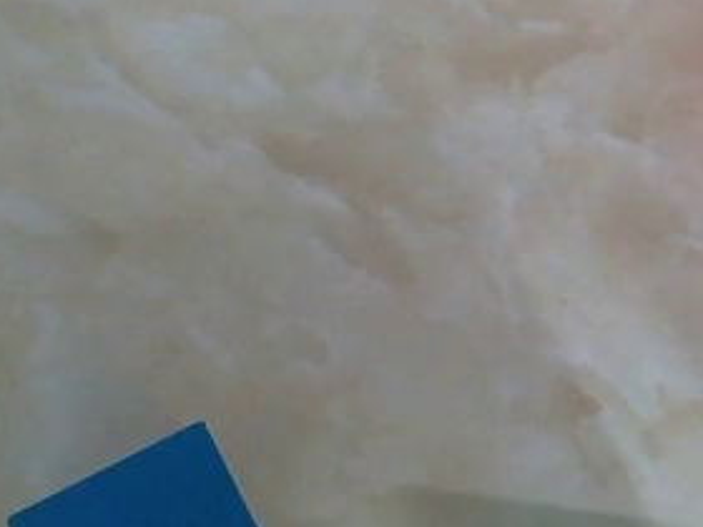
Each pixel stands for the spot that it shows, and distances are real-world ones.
Query: What is the direct line distance between the spot at x=478, y=156 and the spot at x=591, y=525? No need to be exact.
Result: ~4 in.
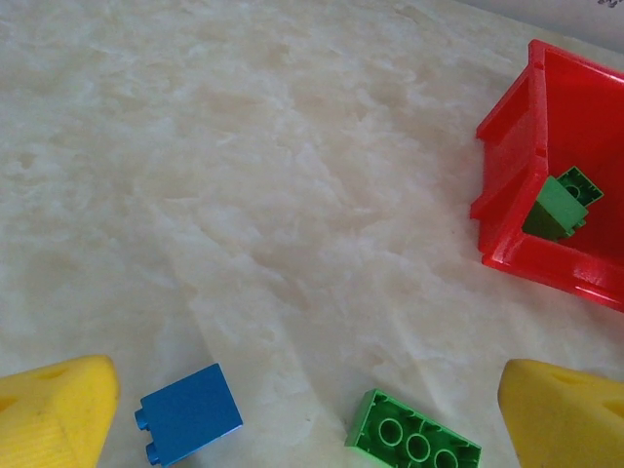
Query: What is the direct line distance between the small blue studded plastic brick at x=190, y=417 and the spot at x=214, y=41? No need to be exact.
Result: ~12 in.
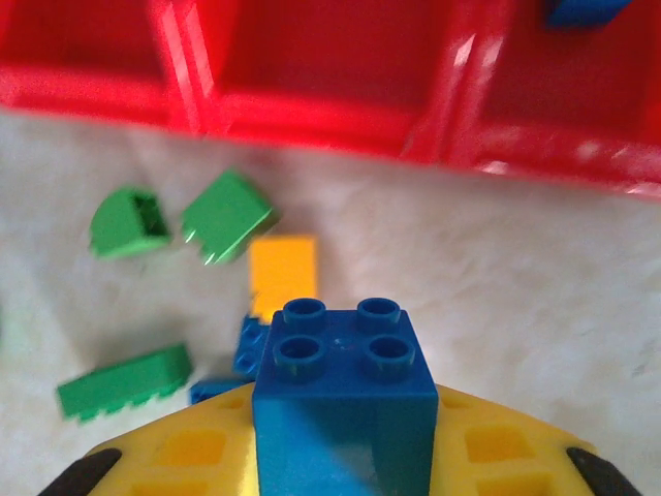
Query: What is the direct line distance between the held blue brick at x=345, y=377 and the spot at x=503, y=446? No need to be exact.
Result: ~1 in.
